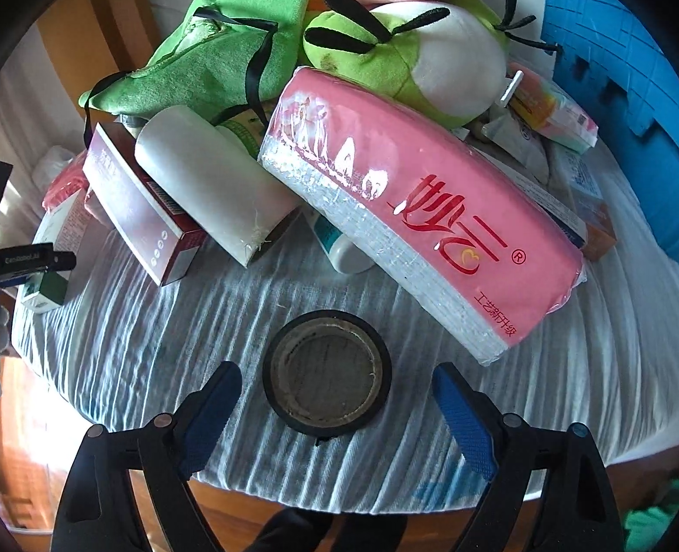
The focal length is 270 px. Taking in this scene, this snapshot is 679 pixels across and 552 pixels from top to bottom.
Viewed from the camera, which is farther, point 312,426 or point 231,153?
point 231,153

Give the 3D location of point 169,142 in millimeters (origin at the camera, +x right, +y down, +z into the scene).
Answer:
(-152, -122, 184)

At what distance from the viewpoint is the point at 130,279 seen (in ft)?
0.829

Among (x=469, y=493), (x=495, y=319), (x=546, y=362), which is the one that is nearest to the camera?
(x=495, y=319)

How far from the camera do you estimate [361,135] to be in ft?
0.416

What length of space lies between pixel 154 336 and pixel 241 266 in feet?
0.399

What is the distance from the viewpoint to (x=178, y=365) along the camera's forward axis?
21.2 cm

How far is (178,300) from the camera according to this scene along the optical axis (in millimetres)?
241

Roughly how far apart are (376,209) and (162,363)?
0.241 m

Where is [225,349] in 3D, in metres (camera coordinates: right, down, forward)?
(-0.102, 0.065, 0.218)

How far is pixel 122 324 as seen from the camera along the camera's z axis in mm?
230

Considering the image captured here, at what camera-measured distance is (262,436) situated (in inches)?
7.24

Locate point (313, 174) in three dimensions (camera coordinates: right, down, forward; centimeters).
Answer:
(-1.5, -6.0, 15.0)

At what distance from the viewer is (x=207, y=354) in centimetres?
21.7

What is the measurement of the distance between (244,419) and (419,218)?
19.9 cm

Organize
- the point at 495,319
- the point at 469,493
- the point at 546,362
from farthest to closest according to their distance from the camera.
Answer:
the point at 546,362 → the point at 469,493 → the point at 495,319

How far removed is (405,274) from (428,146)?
0.221ft

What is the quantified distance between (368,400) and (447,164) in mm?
160

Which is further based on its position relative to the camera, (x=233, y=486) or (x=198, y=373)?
(x=198, y=373)

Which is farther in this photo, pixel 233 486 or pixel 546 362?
pixel 546 362

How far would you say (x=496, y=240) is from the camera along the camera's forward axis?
107 millimetres

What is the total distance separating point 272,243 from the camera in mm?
255

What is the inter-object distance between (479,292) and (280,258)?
0.613 feet
